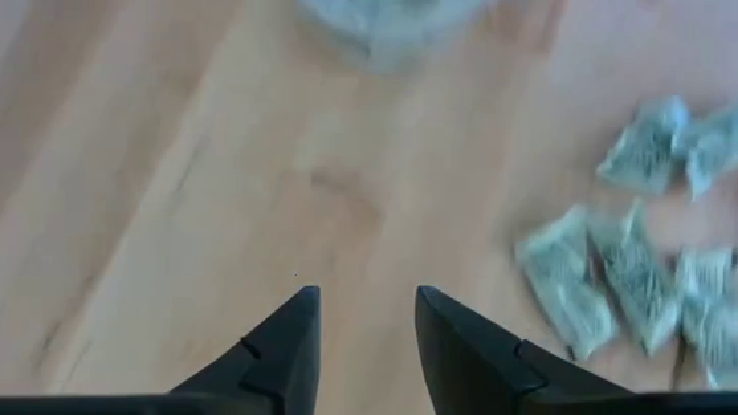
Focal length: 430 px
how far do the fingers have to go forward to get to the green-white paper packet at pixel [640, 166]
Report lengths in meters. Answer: 0.083 meters.
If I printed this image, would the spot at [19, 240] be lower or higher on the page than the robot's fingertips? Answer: Higher.
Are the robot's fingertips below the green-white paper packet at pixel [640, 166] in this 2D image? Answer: Yes.
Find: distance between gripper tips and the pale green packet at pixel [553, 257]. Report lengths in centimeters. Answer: 9.8 centimeters.
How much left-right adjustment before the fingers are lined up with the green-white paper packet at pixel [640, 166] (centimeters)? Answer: Right by 11.7 centimeters.
